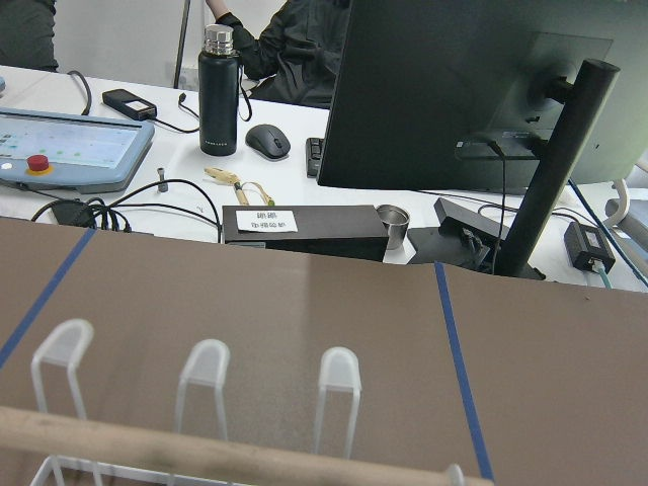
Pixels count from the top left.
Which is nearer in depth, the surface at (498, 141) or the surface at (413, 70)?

surface at (413, 70)

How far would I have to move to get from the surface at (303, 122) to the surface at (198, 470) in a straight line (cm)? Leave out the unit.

97.3

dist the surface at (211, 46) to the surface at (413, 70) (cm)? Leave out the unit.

42.4

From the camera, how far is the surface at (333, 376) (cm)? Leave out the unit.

22.9

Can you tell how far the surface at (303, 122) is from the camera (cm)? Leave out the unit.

107.6

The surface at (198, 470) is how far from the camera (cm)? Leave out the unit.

17.2

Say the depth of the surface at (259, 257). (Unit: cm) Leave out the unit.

52.7

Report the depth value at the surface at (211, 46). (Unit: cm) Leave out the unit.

79.3

